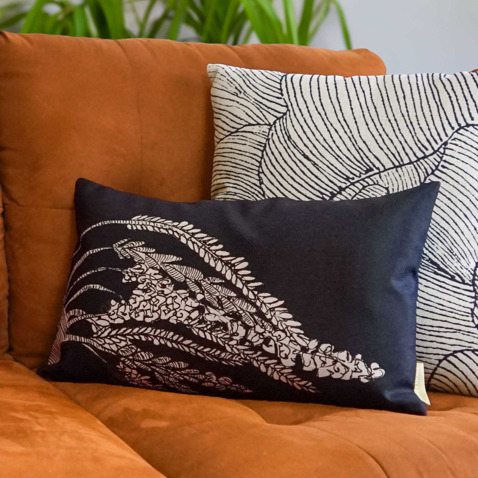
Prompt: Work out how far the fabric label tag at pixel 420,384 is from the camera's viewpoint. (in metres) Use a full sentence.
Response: Seen from the camera, the fabric label tag at pixel 420,384 lies at a depth of 1.118 m.

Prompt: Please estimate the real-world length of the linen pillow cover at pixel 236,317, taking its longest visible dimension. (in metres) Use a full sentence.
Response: At full length, the linen pillow cover at pixel 236,317 measures close to 0.465 m.

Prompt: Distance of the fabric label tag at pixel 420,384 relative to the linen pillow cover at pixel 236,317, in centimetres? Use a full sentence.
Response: The 3D distance between the linen pillow cover at pixel 236,317 and the fabric label tag at pixel 420,384 comes to 27.2 cm.

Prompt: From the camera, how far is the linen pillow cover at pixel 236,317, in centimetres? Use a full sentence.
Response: From the viewpoint of this photo, the linen pillow cover at pixel 236,317 is 107.4 cm away.

